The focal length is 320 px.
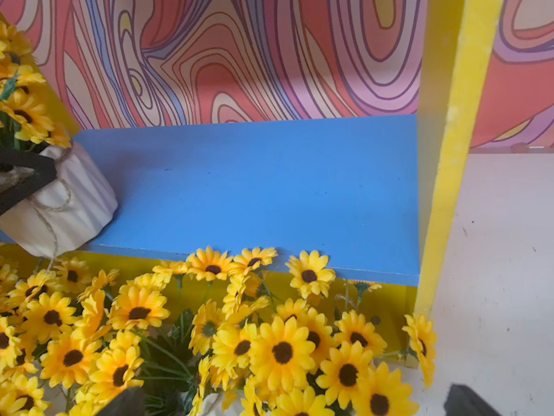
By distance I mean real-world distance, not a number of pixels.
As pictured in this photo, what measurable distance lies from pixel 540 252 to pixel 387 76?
321 millimetres

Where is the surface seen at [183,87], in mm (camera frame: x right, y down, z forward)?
(-179, -216, 640)

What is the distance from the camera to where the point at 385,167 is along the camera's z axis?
0.978ft

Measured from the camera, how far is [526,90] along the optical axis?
1.493ft

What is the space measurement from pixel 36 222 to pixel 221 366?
208 mm

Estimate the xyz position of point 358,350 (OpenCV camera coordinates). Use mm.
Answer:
(50, 82, 189)

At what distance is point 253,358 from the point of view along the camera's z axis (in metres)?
0.19

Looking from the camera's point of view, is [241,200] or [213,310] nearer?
[213,310]

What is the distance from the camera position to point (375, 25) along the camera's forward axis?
474mm

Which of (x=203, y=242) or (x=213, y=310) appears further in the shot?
(x=203, y=242)

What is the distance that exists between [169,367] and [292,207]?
0.16 m

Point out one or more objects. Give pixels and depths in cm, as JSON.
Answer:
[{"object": "blue board", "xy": [262, 186], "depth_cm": 32.1}, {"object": "white ribbed ceramic sunflower pot", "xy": [69, 205], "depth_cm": 29.7}]

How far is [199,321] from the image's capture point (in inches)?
9.43

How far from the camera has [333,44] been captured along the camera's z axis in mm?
509

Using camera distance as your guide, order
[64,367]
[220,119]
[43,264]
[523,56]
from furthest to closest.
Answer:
[220,119] → [523,56] → [43,264] → [64,367]

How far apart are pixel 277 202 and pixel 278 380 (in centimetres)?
15.0

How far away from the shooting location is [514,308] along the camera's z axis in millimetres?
314

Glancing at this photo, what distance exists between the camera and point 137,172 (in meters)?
0.39
